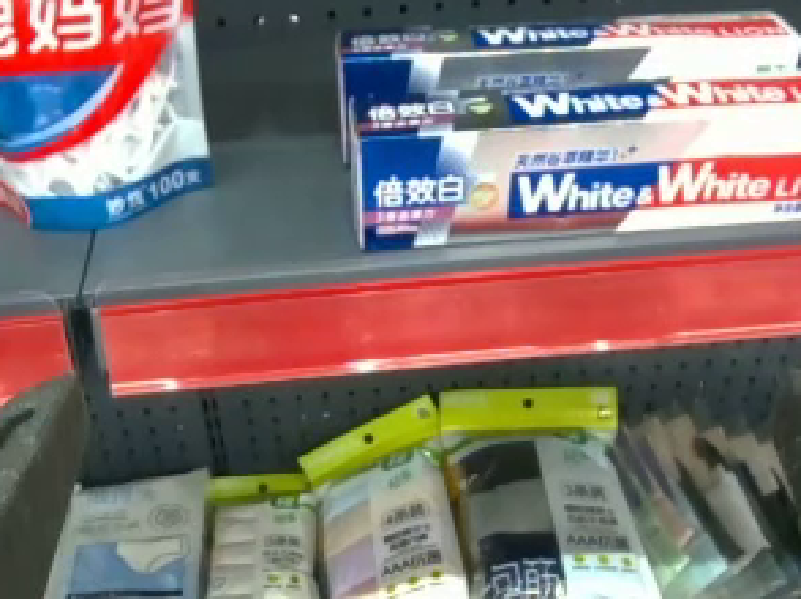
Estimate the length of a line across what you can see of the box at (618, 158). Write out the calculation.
True size ≈ 6.0 cm
Edges: (613, 87), (623, 229)
Size in pixels = √((623 − 613)² + (229 − 87)²) = 142 px
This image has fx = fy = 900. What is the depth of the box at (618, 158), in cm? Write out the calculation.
Distance = focal length × true size / size in pixels = 900 × 6.0 / 142 = 38.0 cm
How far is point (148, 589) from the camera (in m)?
0.746
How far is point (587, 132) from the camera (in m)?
0.369
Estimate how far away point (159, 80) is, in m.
0.404
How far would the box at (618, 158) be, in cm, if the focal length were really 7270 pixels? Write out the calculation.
Distance = focal length × true size / size in pixels = 7270 × 6.0 / 142 = 307.2 cm
